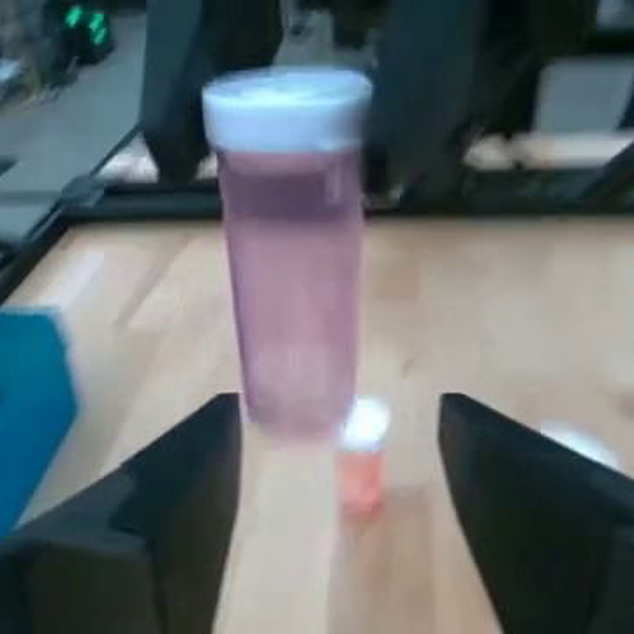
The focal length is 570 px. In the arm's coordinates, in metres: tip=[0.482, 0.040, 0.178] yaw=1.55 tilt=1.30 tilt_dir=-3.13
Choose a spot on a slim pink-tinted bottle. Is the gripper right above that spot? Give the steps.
Slim pink-tinted bottle: at (284, 113)
Where the gripper would land: (344, 421)
Offset right in the picture ≈ -0.004 m
Offset up in the picture ≈ -0.001 m
Picture right, in the arm's axes = (cos(yaw), sin(yaw)) = (cos(1.55), sin(1.55)) = (0.021, 1.000)
Picture up, in the arm's axes = (-sin(yaw), cos(yaw)) = (-1.000, 0.021)
Move = offset right * picture right + offset up * picture up = -0.004 * (0.021, 1.000) + (-0.001) * (-1.000, 0.021) = (0.001, -0.004) m
Target = tip + move = (0.482, 0.040) + (0.001, -0.004) = (0.483, 0.036) m
Distance to move = sqrt(0.001^2 + (-0.004)^2) = 0.004 m
Lined up (within 0.02 m)? 0.004 < 0.02, so yes
